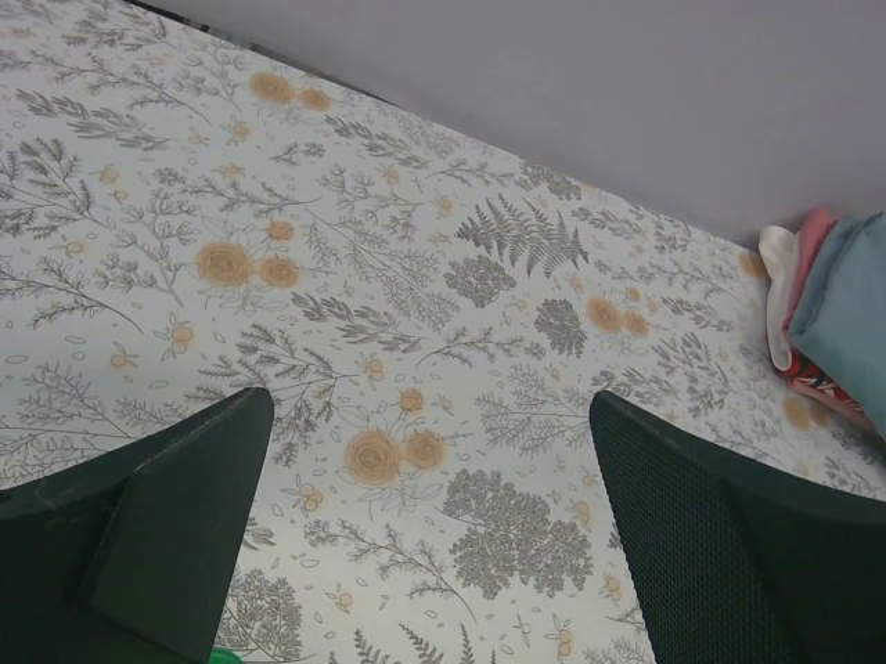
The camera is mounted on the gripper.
The gripper's remaining advance to be level with the floral table cover near (x=226, y=222) is 26 cm.
The sideways correction needed to align the end effector with the floral table cover near (x=226, y=222) is 16 cm left.
